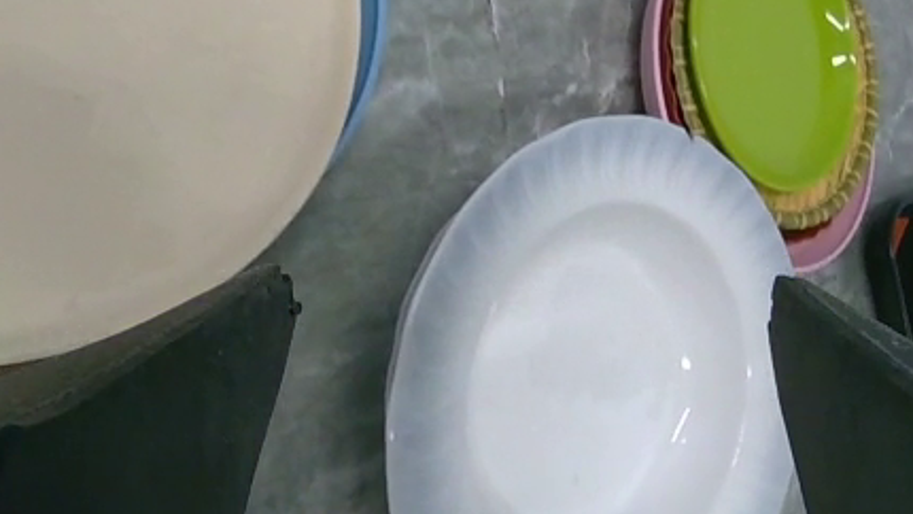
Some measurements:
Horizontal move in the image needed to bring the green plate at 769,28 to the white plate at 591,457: left.
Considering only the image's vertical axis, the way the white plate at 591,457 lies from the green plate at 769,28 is down.
